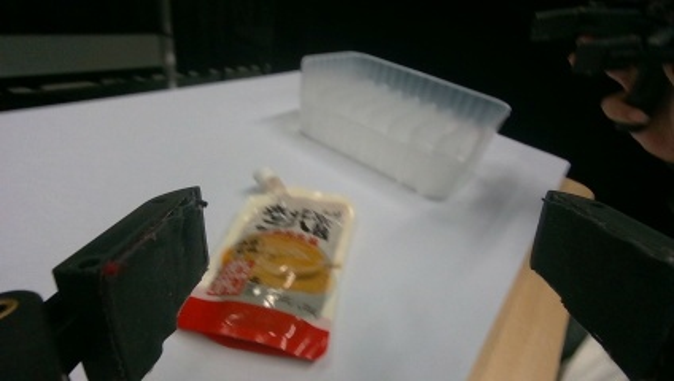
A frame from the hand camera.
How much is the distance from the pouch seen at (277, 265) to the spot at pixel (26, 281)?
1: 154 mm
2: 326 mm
1
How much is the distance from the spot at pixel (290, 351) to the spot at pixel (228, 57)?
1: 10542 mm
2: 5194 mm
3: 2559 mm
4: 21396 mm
3
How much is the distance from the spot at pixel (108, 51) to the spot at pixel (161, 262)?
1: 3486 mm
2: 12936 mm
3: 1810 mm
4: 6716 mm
3
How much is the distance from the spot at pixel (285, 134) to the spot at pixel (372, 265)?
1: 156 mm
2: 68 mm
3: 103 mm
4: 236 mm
4
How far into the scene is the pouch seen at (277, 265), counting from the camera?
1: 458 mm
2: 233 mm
2
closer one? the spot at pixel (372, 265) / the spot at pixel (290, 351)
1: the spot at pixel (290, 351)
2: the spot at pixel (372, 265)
1
